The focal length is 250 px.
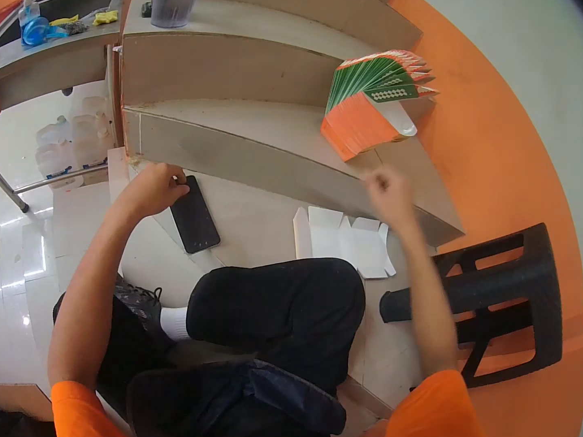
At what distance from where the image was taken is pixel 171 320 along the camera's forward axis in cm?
42.5

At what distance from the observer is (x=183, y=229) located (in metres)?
0.456

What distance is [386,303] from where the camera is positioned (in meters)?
0.623

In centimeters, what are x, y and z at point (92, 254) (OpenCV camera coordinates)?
(-22.2, 3.8, 21.4)

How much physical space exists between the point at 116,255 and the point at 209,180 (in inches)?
12.88

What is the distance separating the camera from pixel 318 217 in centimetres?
62.4

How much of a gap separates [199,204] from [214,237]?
78 millimetres

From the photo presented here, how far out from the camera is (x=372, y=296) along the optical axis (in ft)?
2.027

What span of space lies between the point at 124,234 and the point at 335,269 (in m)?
0.324

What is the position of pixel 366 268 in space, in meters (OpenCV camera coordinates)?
(0.200, 0.129, 0.638)

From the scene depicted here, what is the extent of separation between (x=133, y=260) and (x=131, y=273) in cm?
3.4

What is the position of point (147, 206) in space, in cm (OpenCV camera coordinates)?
(-18.0, -1.8, 27.8)

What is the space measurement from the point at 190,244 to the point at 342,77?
0.444 metres

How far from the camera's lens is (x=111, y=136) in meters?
0.803

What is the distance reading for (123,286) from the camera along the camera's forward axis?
0.430 metres

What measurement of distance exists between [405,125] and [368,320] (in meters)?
0.476

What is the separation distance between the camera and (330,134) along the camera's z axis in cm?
52.3

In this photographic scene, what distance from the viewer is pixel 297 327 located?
405 millimetres
